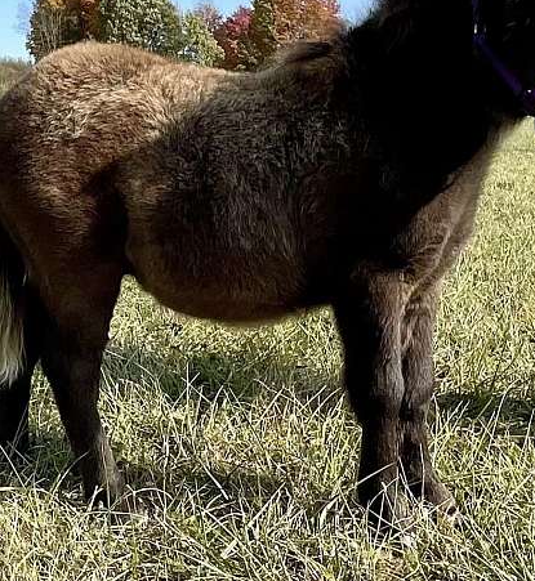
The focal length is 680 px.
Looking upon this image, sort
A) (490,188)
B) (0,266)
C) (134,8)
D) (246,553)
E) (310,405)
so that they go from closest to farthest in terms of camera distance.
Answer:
(246,553), (0,266), (310,405), (490,188), (134,8)

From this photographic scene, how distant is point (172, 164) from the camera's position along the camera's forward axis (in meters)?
2.43

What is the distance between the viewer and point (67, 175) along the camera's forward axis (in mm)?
2481

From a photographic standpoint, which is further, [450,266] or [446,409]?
[446,409]

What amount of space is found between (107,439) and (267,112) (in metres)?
1.47

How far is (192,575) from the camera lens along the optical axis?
7.31 feet

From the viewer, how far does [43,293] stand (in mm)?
2688

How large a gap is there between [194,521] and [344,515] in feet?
1.81

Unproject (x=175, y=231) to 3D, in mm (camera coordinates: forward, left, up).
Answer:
(2457, 330, 215)

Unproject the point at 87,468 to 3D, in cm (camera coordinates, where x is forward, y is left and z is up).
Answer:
(271, 70, -69)

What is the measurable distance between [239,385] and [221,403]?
0.65 feet

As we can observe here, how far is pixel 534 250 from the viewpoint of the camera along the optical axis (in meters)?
5.69

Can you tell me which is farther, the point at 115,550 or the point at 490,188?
the point at 490,188

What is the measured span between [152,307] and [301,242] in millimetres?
2517

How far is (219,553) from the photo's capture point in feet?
7.60

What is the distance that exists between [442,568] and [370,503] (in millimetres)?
320

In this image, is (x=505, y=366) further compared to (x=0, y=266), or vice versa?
(x=505, y=366)

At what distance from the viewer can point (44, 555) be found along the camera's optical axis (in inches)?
90.3

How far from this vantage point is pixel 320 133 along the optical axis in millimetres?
2317

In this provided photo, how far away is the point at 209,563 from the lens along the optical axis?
2.25 metres

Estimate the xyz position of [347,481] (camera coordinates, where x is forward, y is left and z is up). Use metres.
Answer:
(2.71, -0.31, -0.74)

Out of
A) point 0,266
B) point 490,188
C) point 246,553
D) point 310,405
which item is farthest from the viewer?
point 490,188

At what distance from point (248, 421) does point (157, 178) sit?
131 cm
